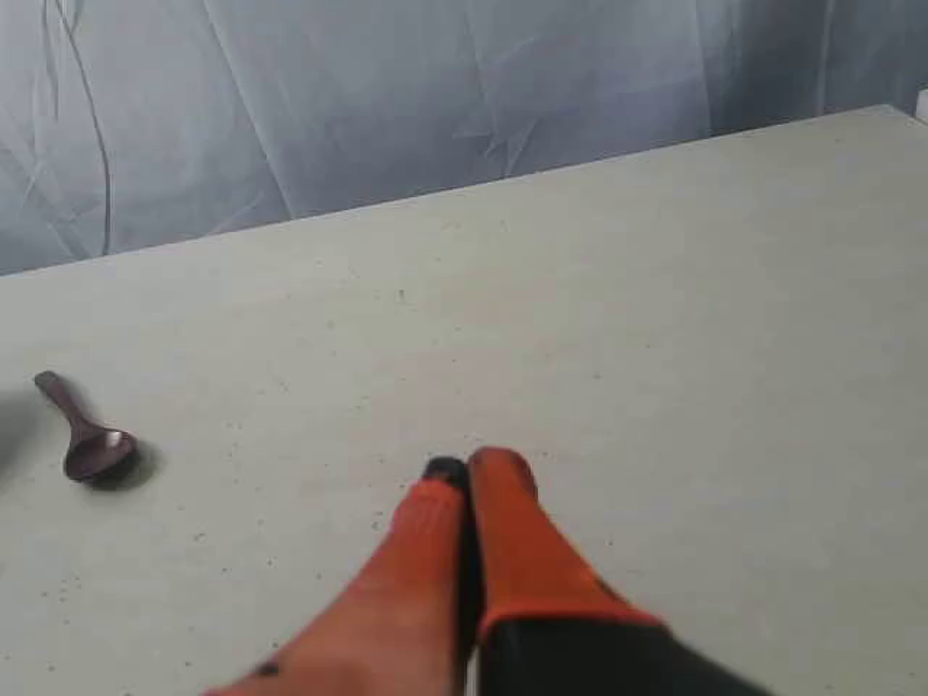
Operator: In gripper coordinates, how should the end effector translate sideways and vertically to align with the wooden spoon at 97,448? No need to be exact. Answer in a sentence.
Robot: The in-plane displacement from the gripper axis to the wooden spoon at 97,448 amounts to 0.22 m left and 0.16 m down.
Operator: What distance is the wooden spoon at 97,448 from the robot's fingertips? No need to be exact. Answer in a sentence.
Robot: From the fingertips, the distance to the wooden spoon at 97,448 comes to 0.40 m.
